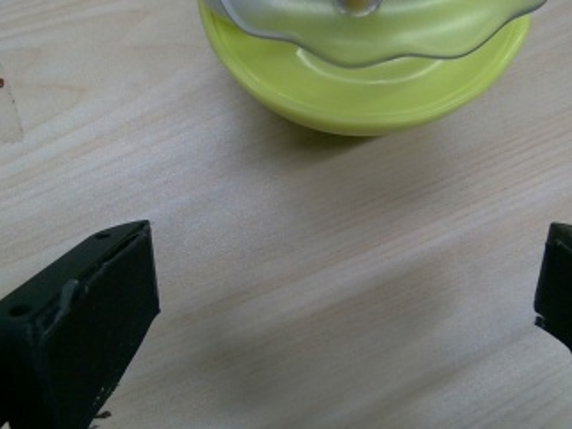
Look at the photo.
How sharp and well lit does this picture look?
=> It's a little soft and grainy, with muted, diffuse lighting and gentle shadows.
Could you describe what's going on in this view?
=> A glossy yellow-green dish sits at the top of the view, with a translucent, wavy-edged piece over it that looks like a lid. Two black gripper fingers reach in from the left and right sides, and the pale wood-grain area between them is empty.
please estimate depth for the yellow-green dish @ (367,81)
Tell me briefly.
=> Close to 9.2 cm.
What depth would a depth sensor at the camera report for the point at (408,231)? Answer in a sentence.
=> I'd estimate 12.5 cm.
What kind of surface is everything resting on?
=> It's a pale surface with a light wood-grain pattern.
